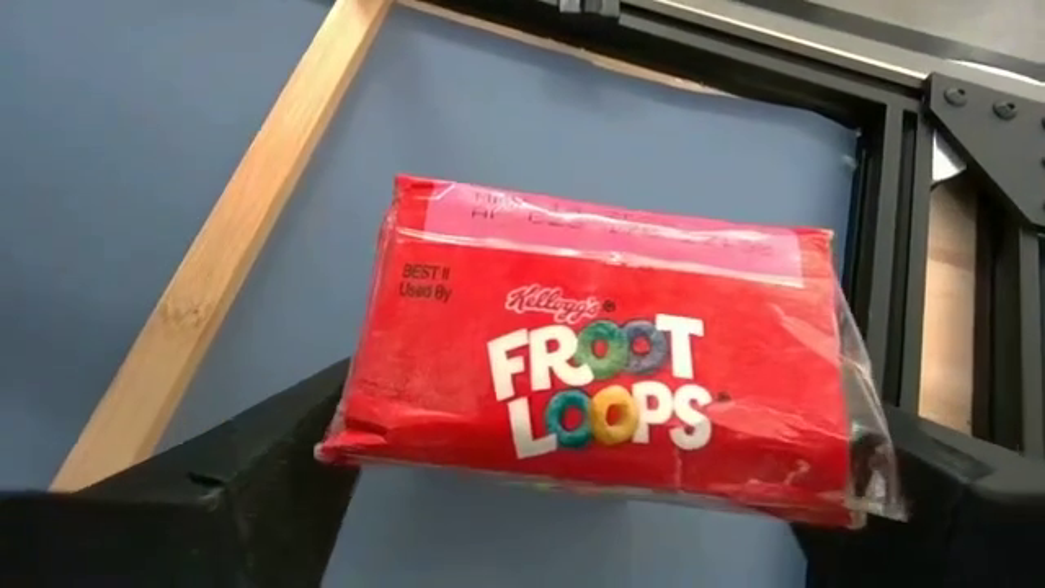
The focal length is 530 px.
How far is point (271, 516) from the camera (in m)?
0.069
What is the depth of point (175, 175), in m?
0.215
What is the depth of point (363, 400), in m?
0.071
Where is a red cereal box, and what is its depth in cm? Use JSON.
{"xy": [600, 342], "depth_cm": 7.2}
